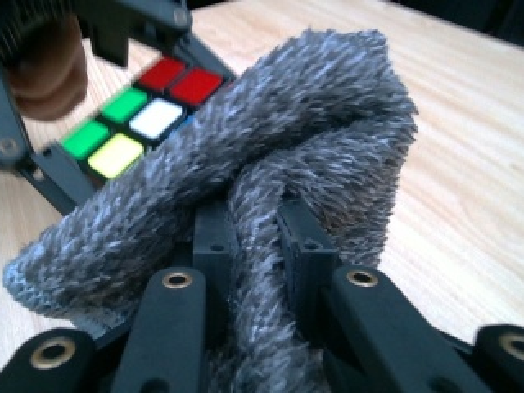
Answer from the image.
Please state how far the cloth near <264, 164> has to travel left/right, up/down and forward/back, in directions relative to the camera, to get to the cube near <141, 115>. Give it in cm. Left: 3.8 cm, up: 2.0 cm, forward: 3.3 cm
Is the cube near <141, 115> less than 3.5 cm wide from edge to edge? Yes
